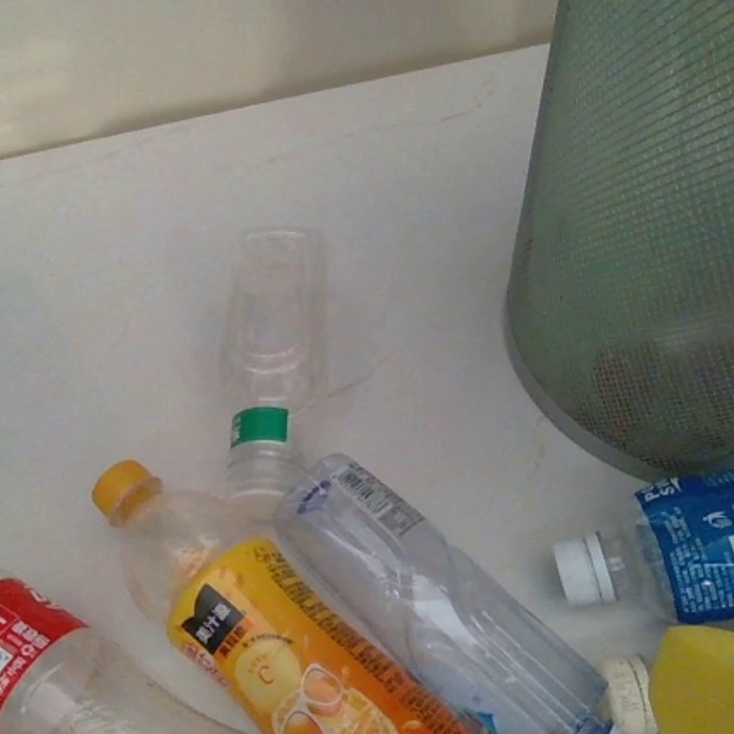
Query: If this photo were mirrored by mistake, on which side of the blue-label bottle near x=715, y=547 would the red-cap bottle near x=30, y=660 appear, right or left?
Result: right
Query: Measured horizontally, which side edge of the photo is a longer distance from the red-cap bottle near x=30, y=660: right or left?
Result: right
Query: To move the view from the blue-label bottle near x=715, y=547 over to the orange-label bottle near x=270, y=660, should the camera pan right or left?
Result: left
